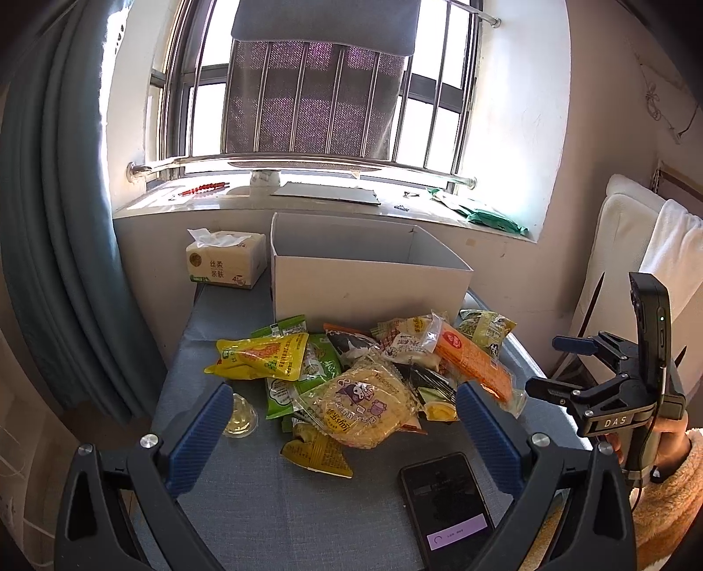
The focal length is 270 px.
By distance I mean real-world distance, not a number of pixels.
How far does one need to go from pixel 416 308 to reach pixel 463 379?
14.4 cm

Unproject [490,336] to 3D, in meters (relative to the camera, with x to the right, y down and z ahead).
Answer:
(0.214, 0.048, 0.361)

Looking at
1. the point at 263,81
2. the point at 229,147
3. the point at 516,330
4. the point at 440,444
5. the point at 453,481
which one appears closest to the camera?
the point at 453,481

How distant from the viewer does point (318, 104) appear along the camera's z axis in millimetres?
741

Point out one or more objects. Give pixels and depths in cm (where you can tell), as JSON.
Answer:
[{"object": "phone", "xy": [448, 505], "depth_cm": 18.6}, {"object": "round Kuromi pastry pack", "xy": [358, 406], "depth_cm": 22.6}, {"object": "tissue pack", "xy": [226, 259], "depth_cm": 42.9}, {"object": "open white box", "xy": [369, 281], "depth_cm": 35.4}, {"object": "clear jelly cup", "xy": [240, 415]}, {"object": "yellow packet", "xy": [264, 356], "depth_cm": 27.7}]

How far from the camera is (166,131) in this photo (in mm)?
695

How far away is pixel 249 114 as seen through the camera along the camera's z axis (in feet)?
2.382

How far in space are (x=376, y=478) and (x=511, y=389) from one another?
197mm

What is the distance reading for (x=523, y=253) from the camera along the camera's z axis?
0.685 m

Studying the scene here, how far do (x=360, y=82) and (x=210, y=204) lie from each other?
2.233 feet

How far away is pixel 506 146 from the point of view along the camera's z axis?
0.733 m

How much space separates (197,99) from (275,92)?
0.307m

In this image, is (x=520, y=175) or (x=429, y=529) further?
(x=520, y=175)

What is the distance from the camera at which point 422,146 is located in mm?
881

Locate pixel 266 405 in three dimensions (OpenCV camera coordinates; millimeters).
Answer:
(-90, 112, 278)

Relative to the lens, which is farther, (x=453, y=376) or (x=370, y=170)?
(x=370, y=170)

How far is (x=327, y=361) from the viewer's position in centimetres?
31.6

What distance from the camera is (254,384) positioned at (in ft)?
0.973
